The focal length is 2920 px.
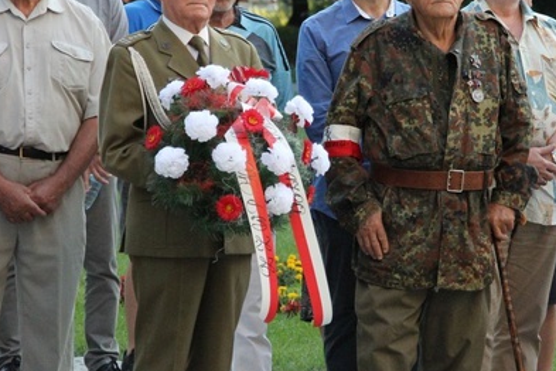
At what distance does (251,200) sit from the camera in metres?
11.7

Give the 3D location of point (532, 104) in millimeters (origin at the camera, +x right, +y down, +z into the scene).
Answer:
(1265, -404, 14506)

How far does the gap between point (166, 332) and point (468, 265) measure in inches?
54.6

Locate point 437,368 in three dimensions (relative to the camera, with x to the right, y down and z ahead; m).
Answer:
(0.72, 0.82, 13.10)

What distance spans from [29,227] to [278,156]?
2.21 meters

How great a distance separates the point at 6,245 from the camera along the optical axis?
44.8ft

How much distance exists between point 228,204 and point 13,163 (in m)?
2.12

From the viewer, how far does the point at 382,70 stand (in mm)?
12805

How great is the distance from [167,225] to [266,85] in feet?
2.45

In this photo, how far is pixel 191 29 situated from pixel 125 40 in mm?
308

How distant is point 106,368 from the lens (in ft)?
58.9

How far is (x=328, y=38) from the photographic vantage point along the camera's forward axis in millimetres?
14380

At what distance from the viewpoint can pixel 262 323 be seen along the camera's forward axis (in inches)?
564

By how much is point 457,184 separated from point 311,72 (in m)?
1.88

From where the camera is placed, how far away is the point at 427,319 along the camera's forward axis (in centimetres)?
1310

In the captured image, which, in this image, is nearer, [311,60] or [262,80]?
[262,80]

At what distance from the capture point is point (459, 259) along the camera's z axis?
12.7m

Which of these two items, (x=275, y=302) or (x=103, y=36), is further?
(x=103, y=36)

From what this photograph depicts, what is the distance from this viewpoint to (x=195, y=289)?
1238 cm

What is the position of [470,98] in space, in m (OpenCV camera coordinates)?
(0.84, -0.38, 12.72)
